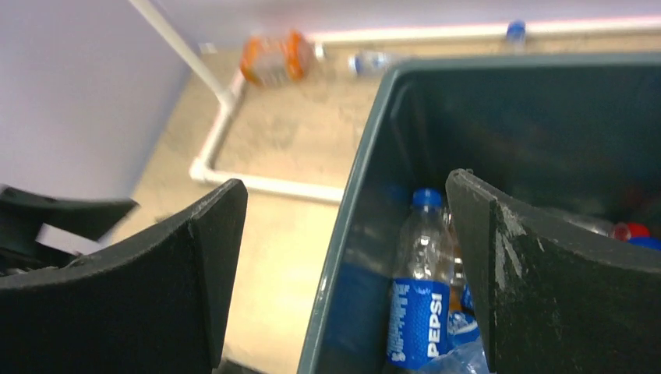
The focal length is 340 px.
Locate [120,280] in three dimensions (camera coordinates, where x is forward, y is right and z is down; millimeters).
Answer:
(71, -46, 19)

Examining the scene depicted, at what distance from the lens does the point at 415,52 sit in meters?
0.59

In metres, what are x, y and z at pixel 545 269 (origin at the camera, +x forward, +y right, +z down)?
(0.074, 0.046, 0.017)

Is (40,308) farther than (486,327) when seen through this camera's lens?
No

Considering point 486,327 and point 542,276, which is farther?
point 486,327

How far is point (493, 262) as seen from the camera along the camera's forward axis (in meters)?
0.10

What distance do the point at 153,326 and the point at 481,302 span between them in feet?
0.31

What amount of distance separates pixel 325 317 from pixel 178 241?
15.4cm

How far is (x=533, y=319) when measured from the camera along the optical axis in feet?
0.26

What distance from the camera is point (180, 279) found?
92 millimetres

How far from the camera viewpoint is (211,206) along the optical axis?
0.11 m

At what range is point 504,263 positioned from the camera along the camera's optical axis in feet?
0.29

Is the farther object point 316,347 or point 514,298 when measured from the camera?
point 316,347

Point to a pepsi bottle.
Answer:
(417, 300)

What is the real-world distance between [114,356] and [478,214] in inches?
4.05

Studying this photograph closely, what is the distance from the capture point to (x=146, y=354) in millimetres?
81

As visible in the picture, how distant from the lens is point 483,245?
103mm
